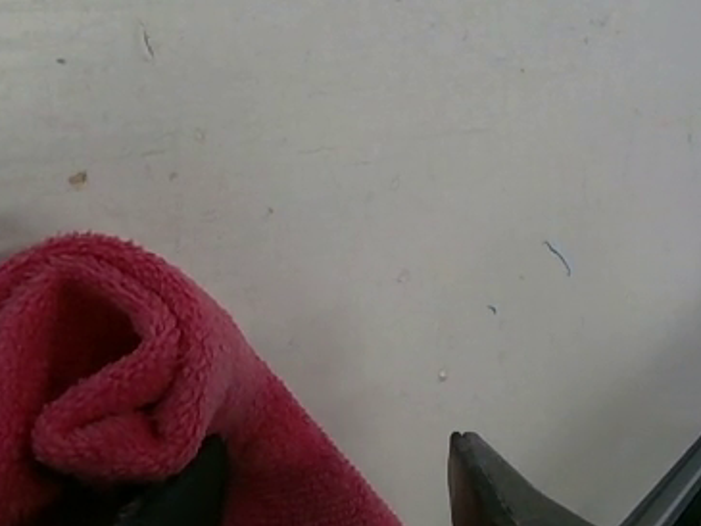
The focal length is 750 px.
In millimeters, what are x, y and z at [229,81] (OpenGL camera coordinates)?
(-25, 37, -160)

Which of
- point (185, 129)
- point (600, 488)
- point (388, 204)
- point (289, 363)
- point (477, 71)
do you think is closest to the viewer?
point (185, 129)

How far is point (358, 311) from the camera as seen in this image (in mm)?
192

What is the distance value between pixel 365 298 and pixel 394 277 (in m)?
0.012

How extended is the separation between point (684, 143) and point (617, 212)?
0.254 ft

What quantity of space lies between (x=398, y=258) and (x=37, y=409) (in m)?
0.113

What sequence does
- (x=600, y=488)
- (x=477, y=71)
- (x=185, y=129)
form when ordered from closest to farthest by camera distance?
(x=185, y=129)
(x=477, y=71)
(x=600, y=488)

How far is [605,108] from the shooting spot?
0.944ft

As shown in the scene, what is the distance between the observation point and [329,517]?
0.148m

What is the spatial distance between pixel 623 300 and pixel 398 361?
0.484ft

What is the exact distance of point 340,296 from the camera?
18.7 cm

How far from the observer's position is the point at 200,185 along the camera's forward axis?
156mm

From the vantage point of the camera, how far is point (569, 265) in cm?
27.4

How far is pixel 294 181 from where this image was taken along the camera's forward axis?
0.174 meters

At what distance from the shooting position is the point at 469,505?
118 millimetres

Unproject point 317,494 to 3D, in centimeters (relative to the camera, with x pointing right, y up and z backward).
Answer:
(-0.7, -4.7, -14.8)

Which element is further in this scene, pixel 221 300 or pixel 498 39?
pixel 498 39

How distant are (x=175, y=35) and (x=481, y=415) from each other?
5.84 inches

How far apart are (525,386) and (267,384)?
0.461 ft

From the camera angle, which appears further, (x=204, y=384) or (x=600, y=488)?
(x=600, y=488)

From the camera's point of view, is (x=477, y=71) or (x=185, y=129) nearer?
(x=185, y=129)

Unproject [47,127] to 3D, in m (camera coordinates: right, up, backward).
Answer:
(-0.052, 0.023, -0.132)

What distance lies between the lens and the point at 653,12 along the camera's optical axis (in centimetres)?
31.3
